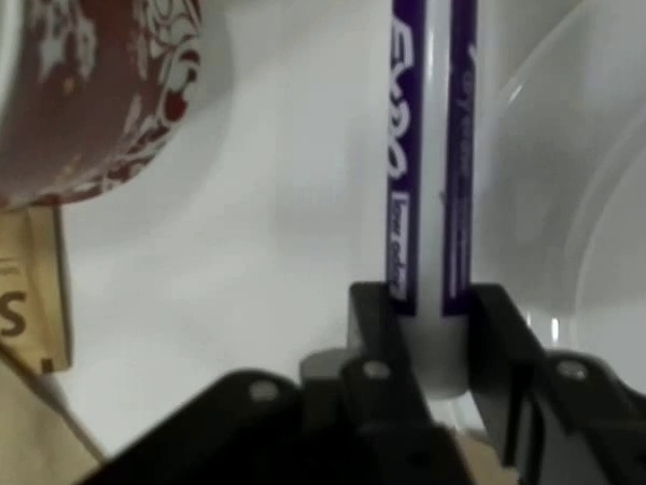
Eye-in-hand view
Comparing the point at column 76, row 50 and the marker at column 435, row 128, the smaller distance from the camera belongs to the point at column 76, row 50.
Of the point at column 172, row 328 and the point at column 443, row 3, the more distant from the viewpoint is the point at column 172, row 328.
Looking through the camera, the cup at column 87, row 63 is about 13.0 cm away.
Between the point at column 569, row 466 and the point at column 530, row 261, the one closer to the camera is the point at column 569, row 466.
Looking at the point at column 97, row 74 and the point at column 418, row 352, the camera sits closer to the point at column 97, row 74.
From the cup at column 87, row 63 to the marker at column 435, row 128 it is 6.6 cm.
